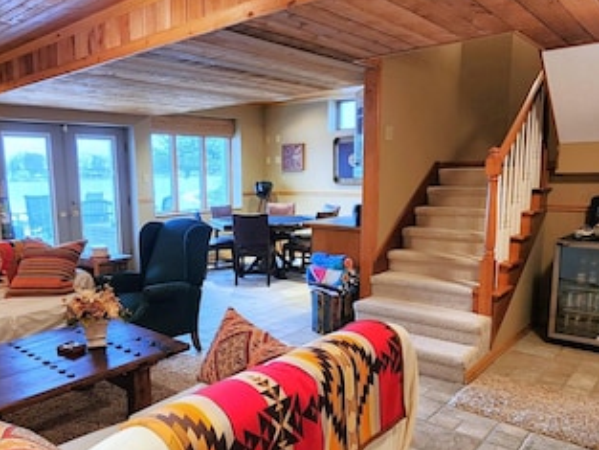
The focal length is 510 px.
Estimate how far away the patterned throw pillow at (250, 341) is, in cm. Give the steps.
Edges: (244, 316), (199, 382)
Physical span ≈ 30.0 cm
Apparent span = √((244 - 199)² + (382 - 316)²) = 80 px
Distance from the camera = focal length × physical span / apparent span = 510 × 30.0 / 80 = 191.2 cm
